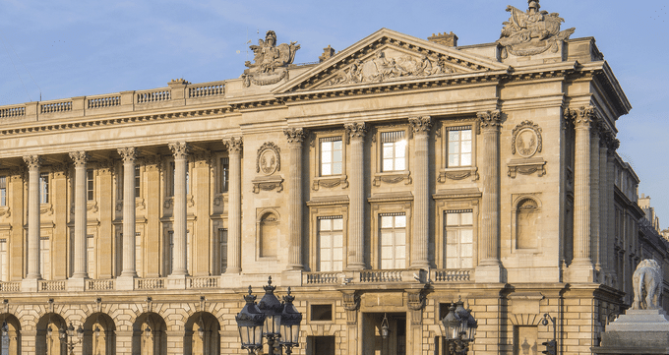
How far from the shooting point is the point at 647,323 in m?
25.0

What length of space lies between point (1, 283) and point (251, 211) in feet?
56.5

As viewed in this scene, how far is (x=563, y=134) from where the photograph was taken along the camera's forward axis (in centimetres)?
4750

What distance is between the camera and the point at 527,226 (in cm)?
4769

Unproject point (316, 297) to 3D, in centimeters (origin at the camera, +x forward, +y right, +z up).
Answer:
(5088, -88, -578)

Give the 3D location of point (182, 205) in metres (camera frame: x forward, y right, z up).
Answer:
(56.25, -8.10, -1.47)

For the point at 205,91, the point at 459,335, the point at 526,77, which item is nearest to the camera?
the point at 459,335

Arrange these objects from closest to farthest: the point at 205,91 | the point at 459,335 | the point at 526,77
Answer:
the point at 459,335 → the point at 526,77 → the point at 205,91

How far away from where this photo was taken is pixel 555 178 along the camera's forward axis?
46938mm

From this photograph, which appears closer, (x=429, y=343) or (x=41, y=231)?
(x=429, y=343)

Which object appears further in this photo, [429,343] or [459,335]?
[429,343]

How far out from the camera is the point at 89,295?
57594mm

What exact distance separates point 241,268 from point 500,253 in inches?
555

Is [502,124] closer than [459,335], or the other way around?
[459,335]

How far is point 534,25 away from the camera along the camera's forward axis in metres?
48.2

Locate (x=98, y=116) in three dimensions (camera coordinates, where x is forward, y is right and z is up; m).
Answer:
(58.09, -12.96, 3.36)

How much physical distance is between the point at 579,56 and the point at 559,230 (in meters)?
7.95

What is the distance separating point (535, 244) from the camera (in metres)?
47.2

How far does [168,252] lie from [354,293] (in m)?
13.6

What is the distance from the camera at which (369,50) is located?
50.8 metres

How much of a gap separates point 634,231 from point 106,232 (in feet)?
120

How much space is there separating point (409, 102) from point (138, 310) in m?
18.8

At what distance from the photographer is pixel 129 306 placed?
56.8m
